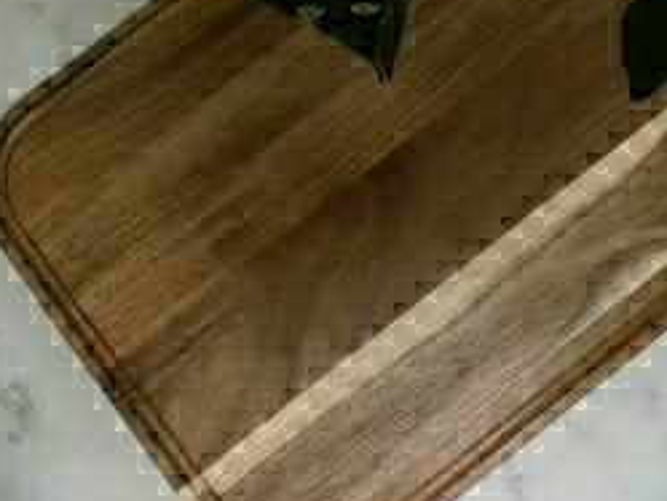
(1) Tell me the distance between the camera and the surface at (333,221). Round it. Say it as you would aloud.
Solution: eighteen inches
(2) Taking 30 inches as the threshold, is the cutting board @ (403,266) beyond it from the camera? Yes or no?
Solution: no
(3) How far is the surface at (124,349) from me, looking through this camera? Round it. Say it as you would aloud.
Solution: eighteen inches
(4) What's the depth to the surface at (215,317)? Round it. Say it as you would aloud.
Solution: seventeen inches
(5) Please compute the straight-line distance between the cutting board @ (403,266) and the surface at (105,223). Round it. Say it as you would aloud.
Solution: six inches
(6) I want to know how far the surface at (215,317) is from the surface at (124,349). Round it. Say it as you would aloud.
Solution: two inches
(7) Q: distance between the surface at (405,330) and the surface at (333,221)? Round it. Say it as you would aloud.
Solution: three inches
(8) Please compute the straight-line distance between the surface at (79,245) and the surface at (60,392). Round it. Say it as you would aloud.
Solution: three inches
